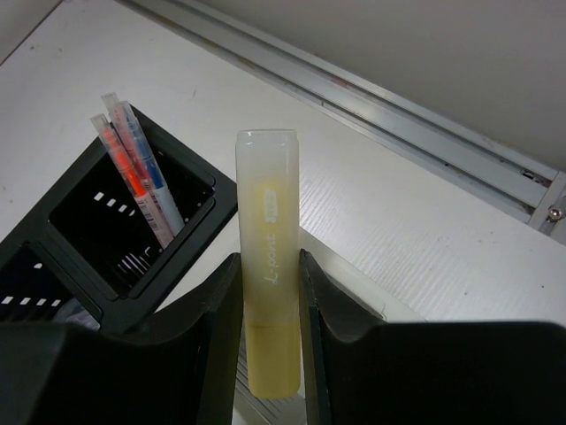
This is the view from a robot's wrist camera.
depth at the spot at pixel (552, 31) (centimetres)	23.4
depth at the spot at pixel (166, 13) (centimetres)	44.3
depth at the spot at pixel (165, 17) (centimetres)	44.1
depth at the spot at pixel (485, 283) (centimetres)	27.0
